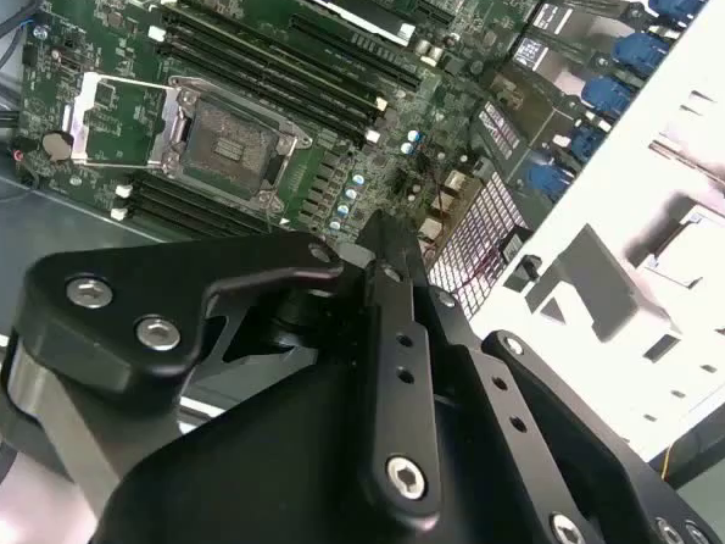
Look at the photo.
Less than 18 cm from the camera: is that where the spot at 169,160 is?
no

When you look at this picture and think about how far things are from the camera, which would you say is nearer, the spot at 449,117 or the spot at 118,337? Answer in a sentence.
It's the spot at 118,337.

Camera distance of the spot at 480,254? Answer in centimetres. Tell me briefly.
About 27.6 cm from the camera.

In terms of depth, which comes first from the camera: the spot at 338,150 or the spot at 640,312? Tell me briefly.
The spot at 640,312.

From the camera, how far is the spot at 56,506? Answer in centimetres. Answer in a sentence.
That's 40.1 cm.

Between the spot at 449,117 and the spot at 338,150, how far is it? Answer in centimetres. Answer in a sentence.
It's about 8.0 cm.

